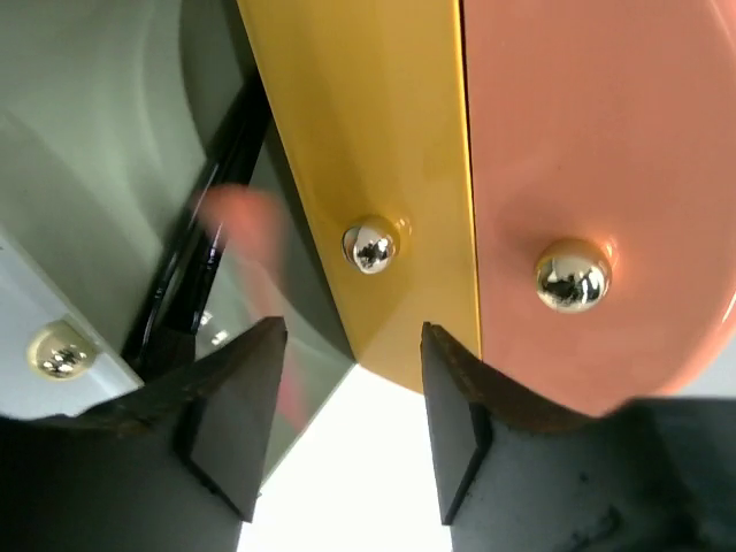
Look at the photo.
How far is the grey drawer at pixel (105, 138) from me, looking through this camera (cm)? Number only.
19.8
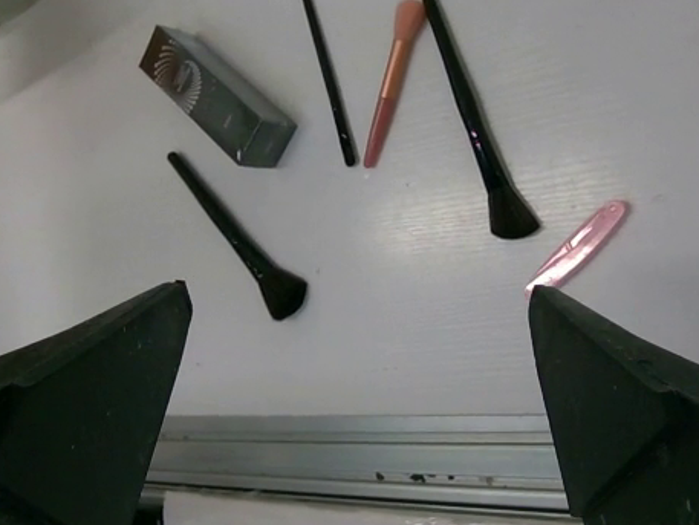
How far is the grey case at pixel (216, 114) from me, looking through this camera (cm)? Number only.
45.1
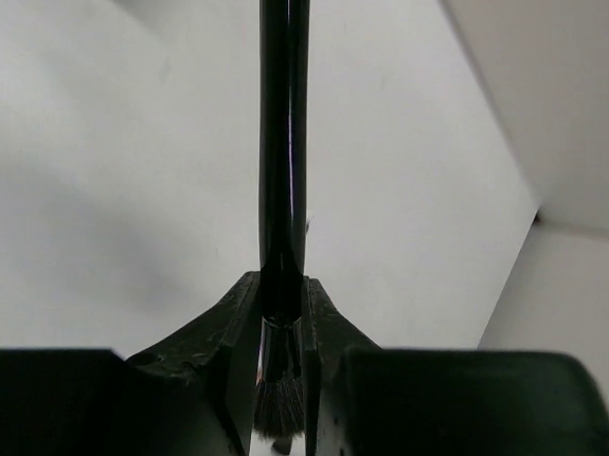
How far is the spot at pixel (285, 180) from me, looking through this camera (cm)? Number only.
11.9
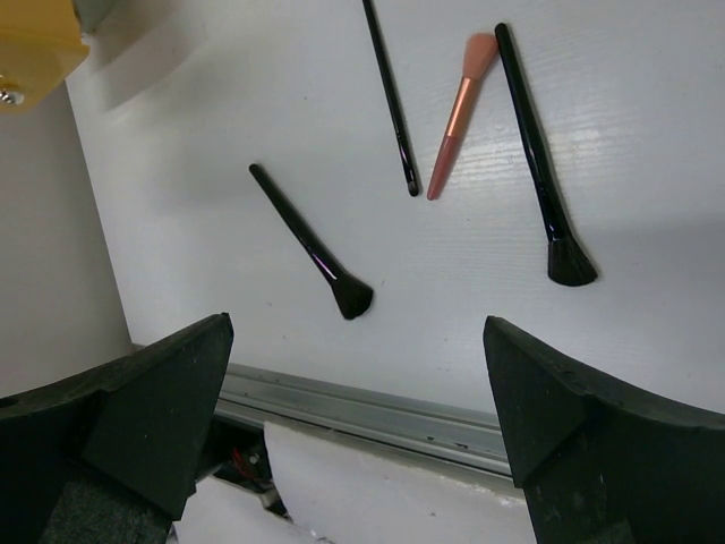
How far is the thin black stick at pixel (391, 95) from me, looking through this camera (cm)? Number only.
33.7
